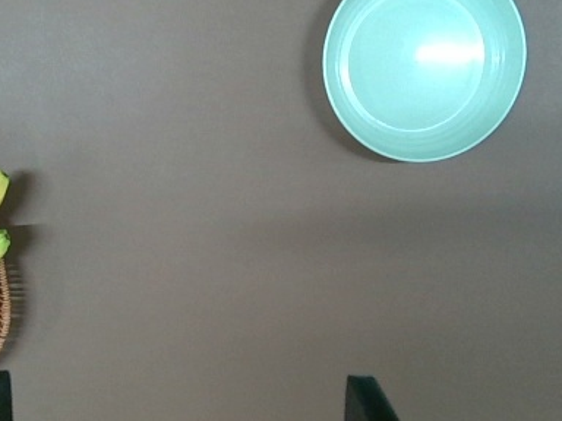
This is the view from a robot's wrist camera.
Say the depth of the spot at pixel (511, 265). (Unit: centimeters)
About 64.2 centimetres.
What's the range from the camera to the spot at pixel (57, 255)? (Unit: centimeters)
About 58.0 centimetres.
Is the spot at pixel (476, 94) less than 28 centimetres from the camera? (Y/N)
N.
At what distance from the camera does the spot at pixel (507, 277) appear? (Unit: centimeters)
About 64.4 centimetres.
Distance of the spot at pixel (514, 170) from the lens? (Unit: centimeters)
About 62.2 centimetres.
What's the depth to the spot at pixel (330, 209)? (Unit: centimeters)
About 60.6 centimetres.
